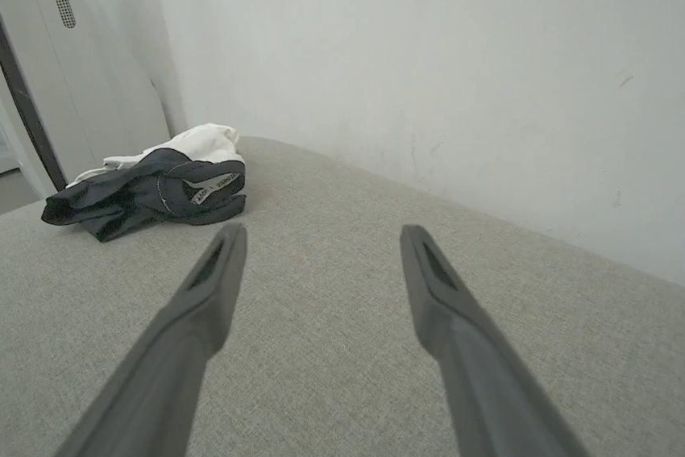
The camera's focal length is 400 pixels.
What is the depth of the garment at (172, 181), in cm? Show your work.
Physical size ≈ 19.3 cm
Edges: (44, 210), (244, 165)
Size in pixels = √((244 − 44)² + (210 − 165)²) = 205 px
Depth = focal length × physical size / size in pixels = 400 × 19.3 / 205 = 37.7 cm
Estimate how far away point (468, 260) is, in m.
0.320
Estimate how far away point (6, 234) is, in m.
0.399
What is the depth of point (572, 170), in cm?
45.6
